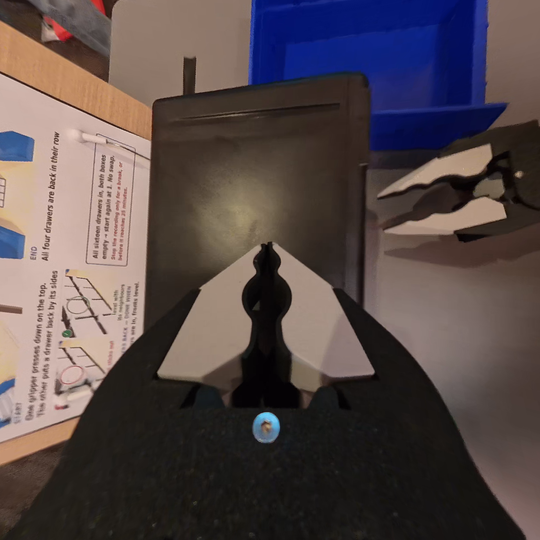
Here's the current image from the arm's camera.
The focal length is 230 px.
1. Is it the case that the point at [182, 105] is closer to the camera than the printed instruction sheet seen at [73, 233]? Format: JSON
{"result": true}
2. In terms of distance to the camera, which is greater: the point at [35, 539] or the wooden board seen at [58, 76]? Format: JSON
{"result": "wooden board seen at [58, 76]"}
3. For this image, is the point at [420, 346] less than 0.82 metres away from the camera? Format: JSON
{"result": true}
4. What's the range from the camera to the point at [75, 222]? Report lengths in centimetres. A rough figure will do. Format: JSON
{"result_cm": 21}
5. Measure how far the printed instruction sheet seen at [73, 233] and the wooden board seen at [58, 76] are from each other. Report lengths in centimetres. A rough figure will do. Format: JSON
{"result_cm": 14}
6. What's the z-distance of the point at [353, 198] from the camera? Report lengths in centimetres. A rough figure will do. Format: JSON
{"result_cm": 15}
